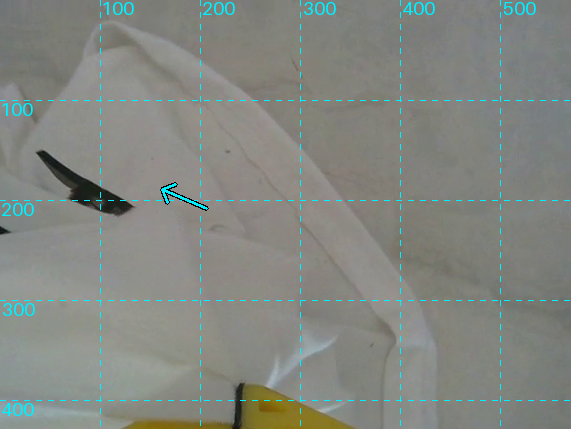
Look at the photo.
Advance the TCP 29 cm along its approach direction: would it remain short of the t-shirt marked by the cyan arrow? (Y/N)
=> N
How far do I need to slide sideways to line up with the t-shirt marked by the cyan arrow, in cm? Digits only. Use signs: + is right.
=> -4.8
